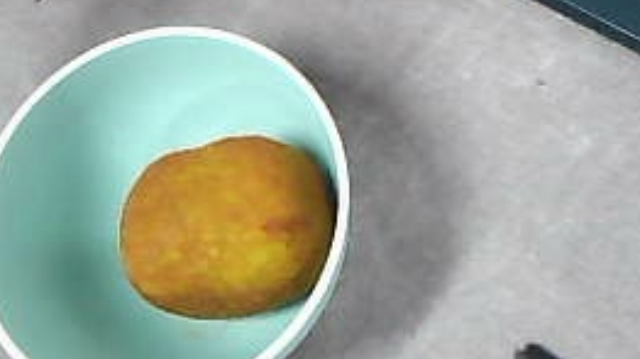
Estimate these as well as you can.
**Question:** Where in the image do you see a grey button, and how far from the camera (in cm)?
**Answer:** I don't see a grey button.

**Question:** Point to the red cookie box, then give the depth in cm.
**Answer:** I don't see the red cookie box anywhere in the frame.

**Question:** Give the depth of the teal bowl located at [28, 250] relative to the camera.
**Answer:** 35.7 centimeters

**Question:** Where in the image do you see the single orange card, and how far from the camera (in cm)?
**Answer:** There isn't a single orange card in this view.

